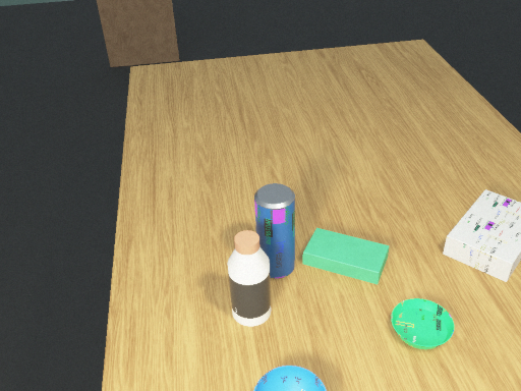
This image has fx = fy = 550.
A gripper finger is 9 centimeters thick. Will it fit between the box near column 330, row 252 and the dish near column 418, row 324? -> no
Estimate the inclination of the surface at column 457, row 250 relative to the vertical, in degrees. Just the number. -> 0
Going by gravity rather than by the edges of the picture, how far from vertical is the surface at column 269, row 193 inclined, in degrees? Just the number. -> 90
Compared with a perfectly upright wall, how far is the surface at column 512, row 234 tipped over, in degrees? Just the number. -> 90
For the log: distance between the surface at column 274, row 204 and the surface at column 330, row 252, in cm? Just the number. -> 14
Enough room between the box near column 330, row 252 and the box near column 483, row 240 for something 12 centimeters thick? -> no
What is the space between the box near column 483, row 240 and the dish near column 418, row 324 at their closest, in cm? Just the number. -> 11
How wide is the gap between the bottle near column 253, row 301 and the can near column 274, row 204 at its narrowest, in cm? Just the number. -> 4
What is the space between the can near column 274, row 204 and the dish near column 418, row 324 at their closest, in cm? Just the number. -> 15
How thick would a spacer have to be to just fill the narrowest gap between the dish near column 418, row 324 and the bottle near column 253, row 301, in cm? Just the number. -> 15
